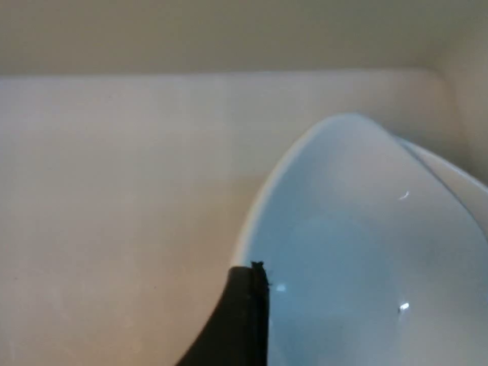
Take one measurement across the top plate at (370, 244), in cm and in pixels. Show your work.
True size ~ 10.8 cm
Edge pixels: (245, 240), (487, 240)
Size in pixels = 487 - 245 = 242 px
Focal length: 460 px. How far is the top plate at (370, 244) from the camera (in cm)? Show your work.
Distance from the camera = focal length * true size / size in pixels = 460 * 10.8 / 242 = 20.5 cm
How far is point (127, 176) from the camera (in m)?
0.237
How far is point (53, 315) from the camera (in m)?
0.212
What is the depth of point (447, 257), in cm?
20.9
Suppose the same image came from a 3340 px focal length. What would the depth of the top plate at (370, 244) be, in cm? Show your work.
Distance from the camera = focal length * true size / size in pixels = 3340 * 10.8 / 242 = 149.1 cm
